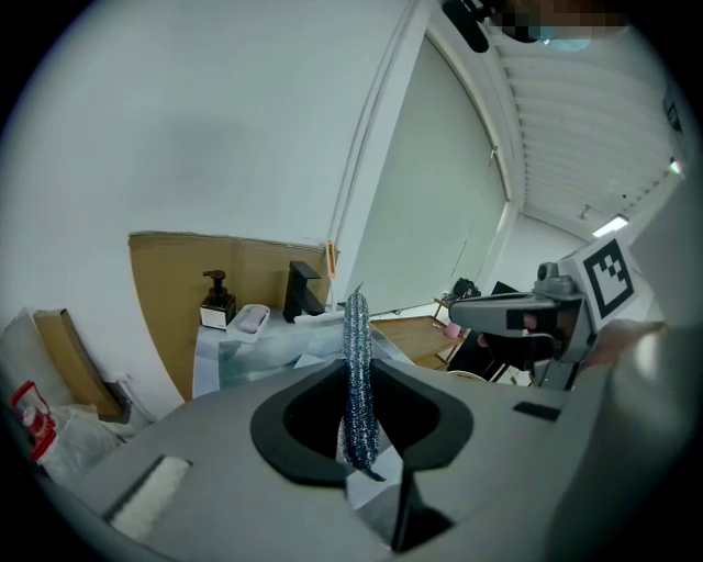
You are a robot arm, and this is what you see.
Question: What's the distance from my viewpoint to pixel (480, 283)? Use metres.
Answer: 3.017 m

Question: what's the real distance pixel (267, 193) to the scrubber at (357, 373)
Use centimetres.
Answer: 46.6 cm

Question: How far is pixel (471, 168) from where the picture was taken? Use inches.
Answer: 47.2 in

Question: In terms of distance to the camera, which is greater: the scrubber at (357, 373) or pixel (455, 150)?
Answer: Pixel (455, 150)

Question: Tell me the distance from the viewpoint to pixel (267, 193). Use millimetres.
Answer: 382 mm

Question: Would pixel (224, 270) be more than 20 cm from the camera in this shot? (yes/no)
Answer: Yes

